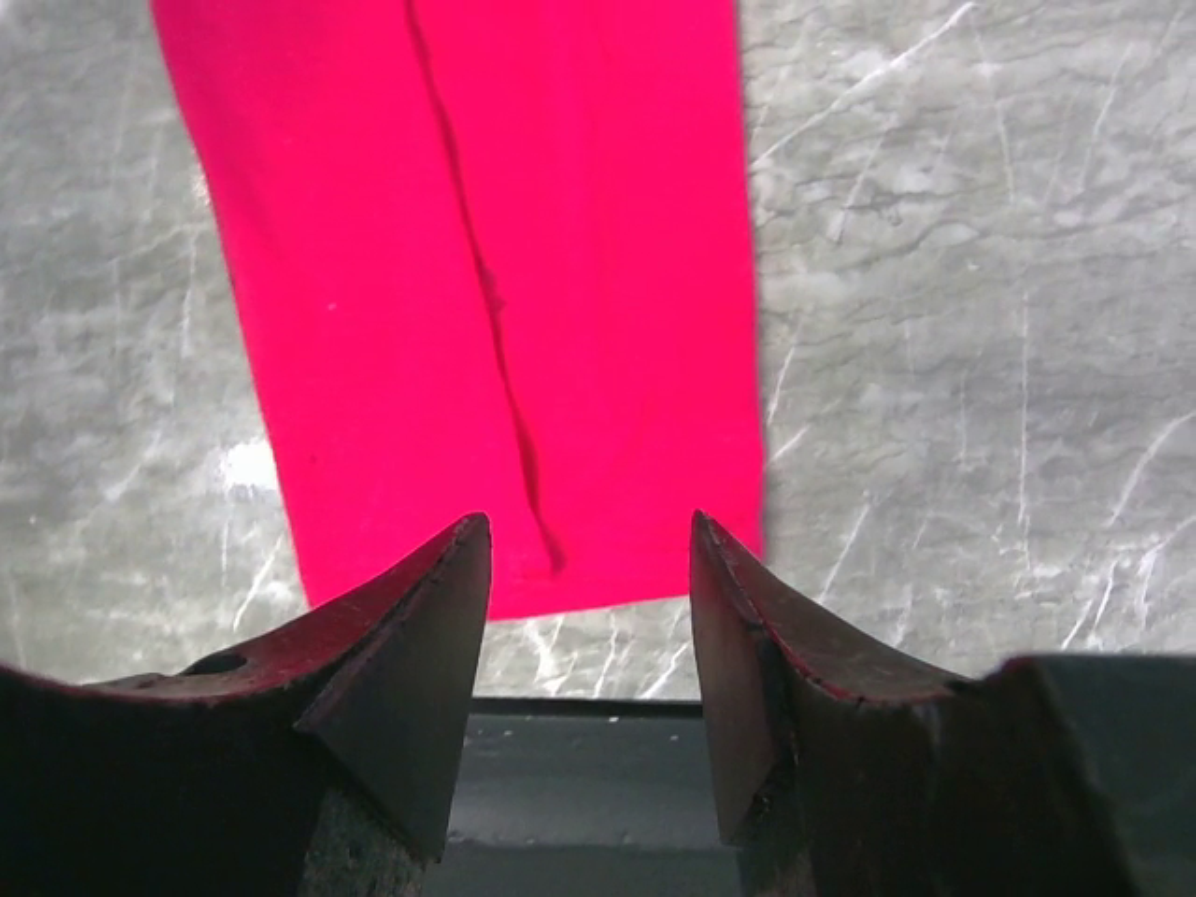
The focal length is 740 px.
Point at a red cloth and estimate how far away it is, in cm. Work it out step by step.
Pixel: (479, 200)
Opposite edges: (240, 313), (754, 288)
Apparent size = √((754 − 240)² + (313 − 288)²) = 515 px
Physical size ≈ 19.9 cm
Distance from the camera = focal length × physical size ÷ apparent size = 740 × 19.9 ÷ 515 = 28.6 cm
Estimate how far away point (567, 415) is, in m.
0.282
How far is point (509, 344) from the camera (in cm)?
27.9
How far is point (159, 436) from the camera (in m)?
0.302
